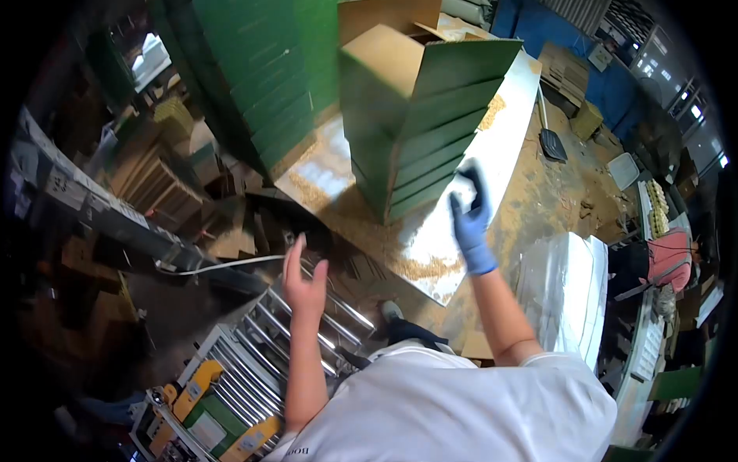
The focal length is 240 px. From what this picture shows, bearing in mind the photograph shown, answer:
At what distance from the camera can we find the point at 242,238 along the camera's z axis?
971mm

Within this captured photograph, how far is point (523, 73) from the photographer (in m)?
1.395

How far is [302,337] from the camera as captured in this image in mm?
382

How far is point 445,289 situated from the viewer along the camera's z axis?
28.86 inches

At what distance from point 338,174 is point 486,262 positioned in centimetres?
64.3

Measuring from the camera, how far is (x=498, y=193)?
87.5 centimetres

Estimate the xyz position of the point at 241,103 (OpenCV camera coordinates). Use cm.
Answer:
(-32.4, -32.2, 48.4)

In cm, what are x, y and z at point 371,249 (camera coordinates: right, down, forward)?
(0.9, 6.1, 77.1)

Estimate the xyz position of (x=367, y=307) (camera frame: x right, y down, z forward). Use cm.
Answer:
(-0.9, 46.7, 141.2)

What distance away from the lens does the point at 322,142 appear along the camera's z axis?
3.039 feet

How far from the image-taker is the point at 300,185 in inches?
33.07

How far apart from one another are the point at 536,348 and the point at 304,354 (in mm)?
413

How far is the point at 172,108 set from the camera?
149.9 cm

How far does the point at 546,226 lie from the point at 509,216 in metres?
0.463

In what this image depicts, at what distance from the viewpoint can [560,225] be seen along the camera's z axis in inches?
68.04

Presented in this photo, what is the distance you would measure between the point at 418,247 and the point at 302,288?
0.488 meters
